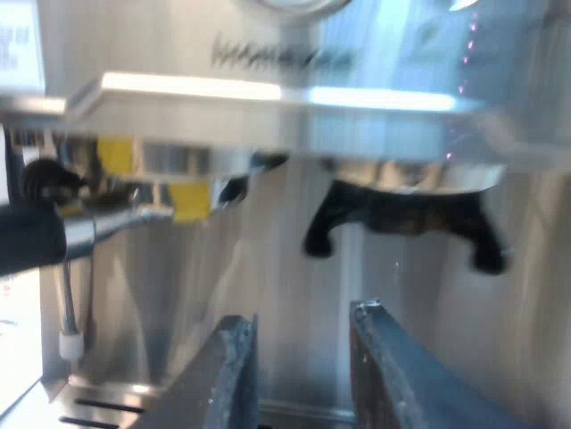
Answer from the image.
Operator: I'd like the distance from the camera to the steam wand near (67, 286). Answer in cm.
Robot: 30.6
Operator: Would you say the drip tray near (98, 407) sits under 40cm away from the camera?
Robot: Yes
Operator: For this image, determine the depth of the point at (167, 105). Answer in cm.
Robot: 16.0
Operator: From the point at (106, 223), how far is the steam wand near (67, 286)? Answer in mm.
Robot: 100
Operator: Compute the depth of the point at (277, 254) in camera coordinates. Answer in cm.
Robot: 29.1
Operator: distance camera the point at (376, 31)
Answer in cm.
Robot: 14.7
